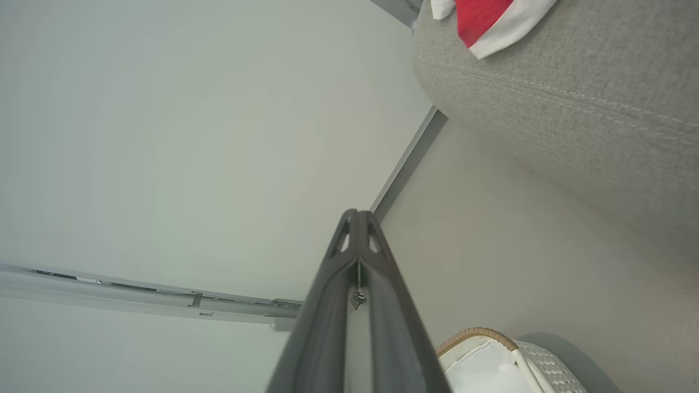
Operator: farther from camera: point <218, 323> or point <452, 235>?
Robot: point <218, 323>
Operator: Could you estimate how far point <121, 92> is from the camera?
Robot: 54.6 centimeters
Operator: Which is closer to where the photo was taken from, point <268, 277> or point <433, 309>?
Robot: point <433, 309>
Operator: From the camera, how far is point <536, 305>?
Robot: 45.7 centimeters
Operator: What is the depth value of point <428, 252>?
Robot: 72.5 centimeters
